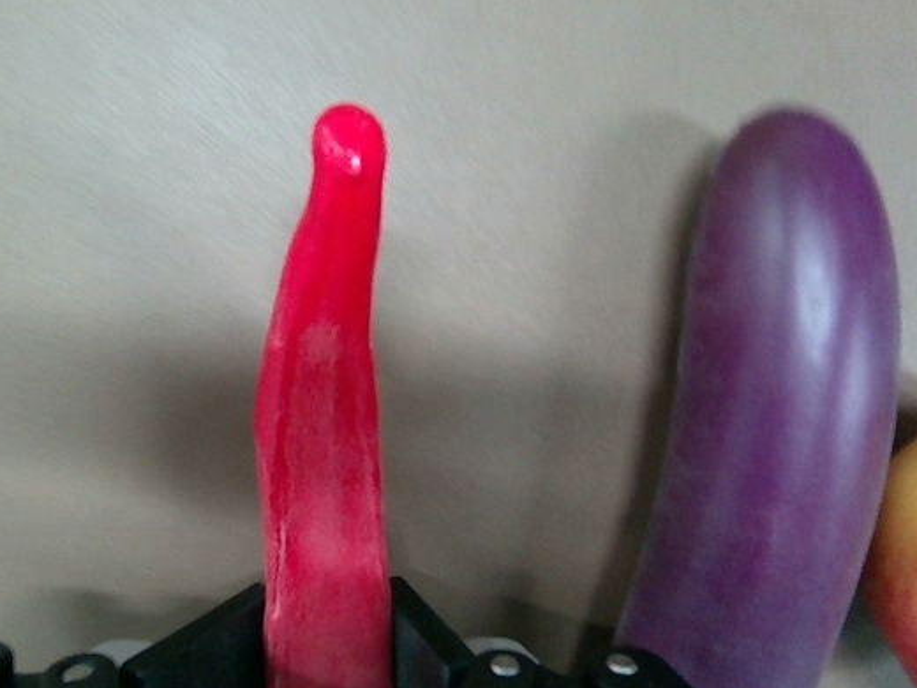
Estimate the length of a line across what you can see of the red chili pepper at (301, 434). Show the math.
True size: about 2.2 cm
Endpoints: (254, 436), (379, 432)
Size in the image = sqrt((379 - 254)^2 + (436 - 432)^2) = 125 px
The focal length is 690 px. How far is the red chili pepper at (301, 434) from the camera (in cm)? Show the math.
Depth = focal length * true size / size in the image = 690 * 2.2 / 125 = 12.1 cm
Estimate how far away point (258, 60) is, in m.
0.133
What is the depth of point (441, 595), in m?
0.154
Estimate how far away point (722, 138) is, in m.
0.144
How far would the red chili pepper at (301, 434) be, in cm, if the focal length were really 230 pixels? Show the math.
Depth = focal length * true size / size in the image = 230 * 2.2 / 125 = 4.0 cm
